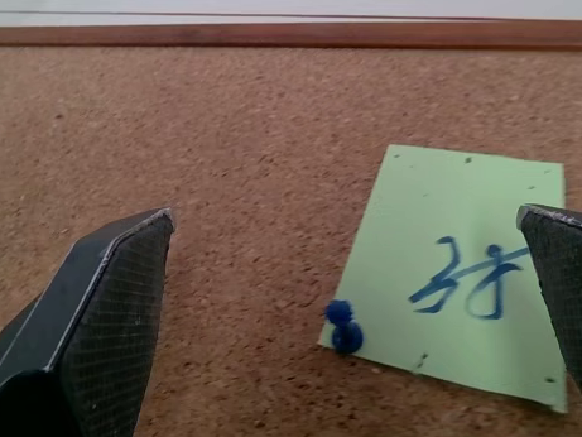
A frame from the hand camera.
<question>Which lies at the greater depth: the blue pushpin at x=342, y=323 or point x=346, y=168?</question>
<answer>Point x=346, y=168</answer>
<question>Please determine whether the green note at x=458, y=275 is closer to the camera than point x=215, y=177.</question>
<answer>Yep</answer>
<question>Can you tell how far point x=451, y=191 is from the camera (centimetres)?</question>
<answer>Approximately 14.5 centimetres</answer>
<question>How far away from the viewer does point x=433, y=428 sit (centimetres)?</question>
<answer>Approximately 10.3 centimetres</answer>
